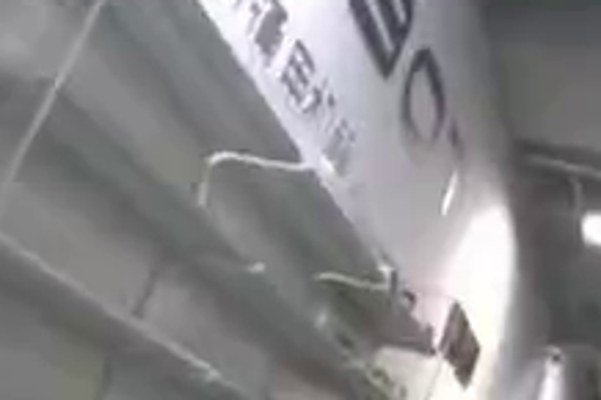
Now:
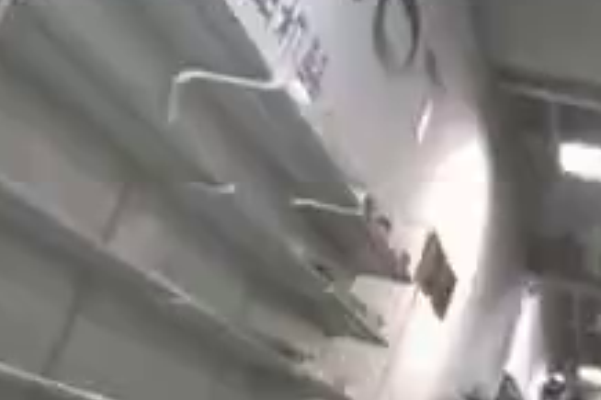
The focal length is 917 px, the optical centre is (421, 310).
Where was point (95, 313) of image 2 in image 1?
[123, 389]
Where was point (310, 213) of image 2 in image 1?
[334, 287]
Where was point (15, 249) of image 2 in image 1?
[49, 327]
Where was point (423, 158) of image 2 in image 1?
[447, 231]
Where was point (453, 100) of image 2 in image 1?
[476, 174]
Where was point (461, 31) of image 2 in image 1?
[486, 107]
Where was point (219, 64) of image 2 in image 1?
[250, 146]
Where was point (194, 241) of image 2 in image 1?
[222, 316]
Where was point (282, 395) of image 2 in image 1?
out of view
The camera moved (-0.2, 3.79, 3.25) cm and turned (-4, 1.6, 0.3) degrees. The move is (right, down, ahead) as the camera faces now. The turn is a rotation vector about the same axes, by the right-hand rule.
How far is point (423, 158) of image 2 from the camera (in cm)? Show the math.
Match in image 1: (447, 231)
Lens distortion: small
With the camera's turn undone = (447, 231) rotated by (4, -1.6, -0.3) degrees = (421, 166)
Shift in y = 166 - 158 = 8 px, too small to triangulate
Estimated depth ≈ 553.5 cm
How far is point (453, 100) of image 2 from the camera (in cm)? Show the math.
Match in image 1: (476, 174)
Lens distortion: small
With the camera's turn undone = (476, 174) rotated by (4, -1.6, -0.3) degrees = (450, 108)
Shift in y = 108 - 100 = 8 px, too small to triangulate
Estimated depth ≈ 572.8 cm
